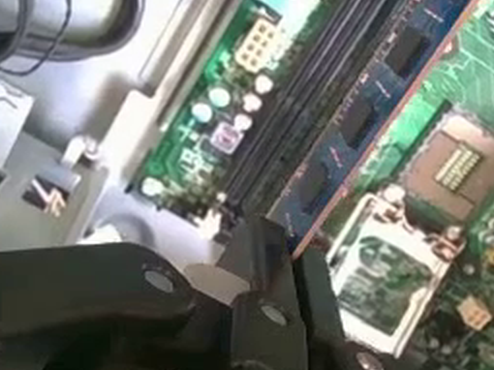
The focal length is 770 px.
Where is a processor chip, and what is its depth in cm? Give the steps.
Location: (463, 163)
Edge pixels: (431, 206), (485, 131)
Apparent size = √((485 − 431)² + (206 − 131)²) = 92 px
Real size ≈ 4.0 cm
Distance = focal length × real size / apparent size = 770 × 4.0 / 92 = 33.5 cm
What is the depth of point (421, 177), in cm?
34.2
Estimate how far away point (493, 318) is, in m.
0.380
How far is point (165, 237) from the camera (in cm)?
36.8
